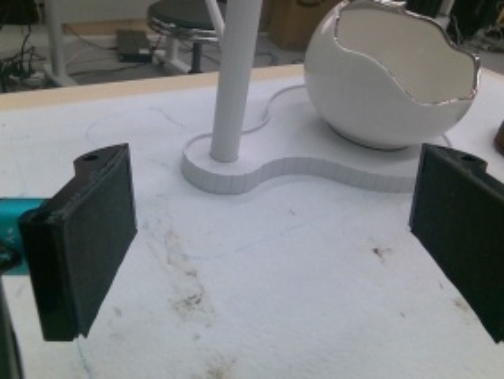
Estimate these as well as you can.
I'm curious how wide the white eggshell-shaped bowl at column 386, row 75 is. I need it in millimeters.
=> Somewhere near 126 mm.
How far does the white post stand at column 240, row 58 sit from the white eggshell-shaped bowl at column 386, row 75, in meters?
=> 0.102 m or so.
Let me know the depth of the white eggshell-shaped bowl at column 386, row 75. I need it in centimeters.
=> 26.1 cm or so.
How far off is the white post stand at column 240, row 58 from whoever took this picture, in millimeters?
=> Roughly 236 mm.
